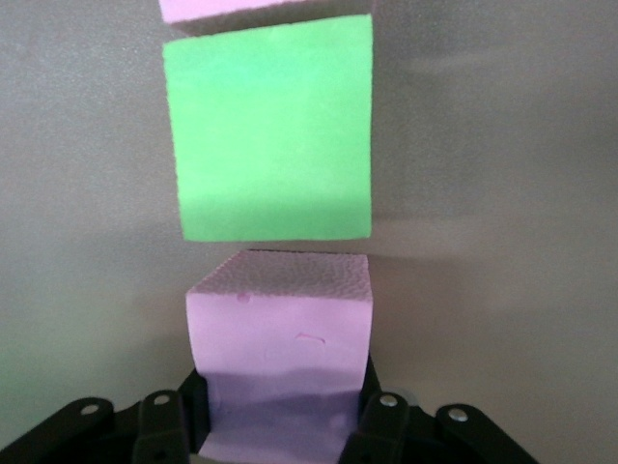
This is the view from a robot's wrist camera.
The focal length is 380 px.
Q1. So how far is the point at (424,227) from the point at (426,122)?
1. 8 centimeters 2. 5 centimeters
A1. 2

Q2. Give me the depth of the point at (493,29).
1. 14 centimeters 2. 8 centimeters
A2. 1

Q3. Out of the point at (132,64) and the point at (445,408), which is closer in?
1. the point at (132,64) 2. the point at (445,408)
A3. 2

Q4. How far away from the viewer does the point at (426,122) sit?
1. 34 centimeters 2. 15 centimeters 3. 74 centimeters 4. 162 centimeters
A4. 2

